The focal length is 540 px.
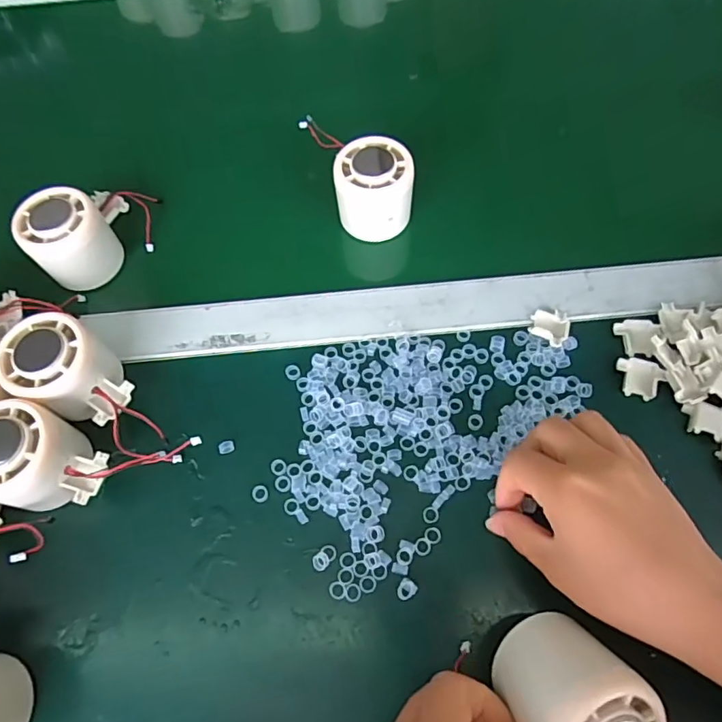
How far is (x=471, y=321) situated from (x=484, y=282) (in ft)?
0.108

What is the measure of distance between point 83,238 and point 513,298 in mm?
303

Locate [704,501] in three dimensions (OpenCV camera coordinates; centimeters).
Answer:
(21.0, 8.6, 33.0)

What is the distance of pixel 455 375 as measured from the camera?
0.357m

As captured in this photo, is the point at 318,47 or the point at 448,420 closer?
the point at 448,420

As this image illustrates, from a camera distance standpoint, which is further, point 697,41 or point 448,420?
point 697,41

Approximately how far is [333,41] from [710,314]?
580mm

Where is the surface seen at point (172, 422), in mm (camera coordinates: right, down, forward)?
(-124, 40, 354)

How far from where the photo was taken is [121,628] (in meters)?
0.304

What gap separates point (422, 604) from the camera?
0.301 metres

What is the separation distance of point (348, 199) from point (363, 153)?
0.109 ft

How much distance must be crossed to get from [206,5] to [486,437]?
1.929 ft

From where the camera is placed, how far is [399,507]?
1.056ft

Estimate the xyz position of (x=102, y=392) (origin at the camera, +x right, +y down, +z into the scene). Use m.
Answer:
(-0.164, 0.020, 0.340)

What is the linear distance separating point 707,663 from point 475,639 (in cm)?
10.9

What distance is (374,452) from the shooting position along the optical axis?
0.337 m

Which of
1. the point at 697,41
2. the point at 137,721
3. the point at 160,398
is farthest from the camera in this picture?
the point at 697,41

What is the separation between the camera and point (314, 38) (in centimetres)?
68.6

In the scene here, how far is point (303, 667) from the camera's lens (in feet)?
0.957

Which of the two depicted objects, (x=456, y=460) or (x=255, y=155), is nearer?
(x=456, y=460)

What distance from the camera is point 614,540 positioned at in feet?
0.789

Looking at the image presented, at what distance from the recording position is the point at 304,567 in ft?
1.021

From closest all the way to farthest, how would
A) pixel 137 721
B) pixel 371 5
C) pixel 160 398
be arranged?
pixel 137 721 → pixel 160 398 → pixel 371 5
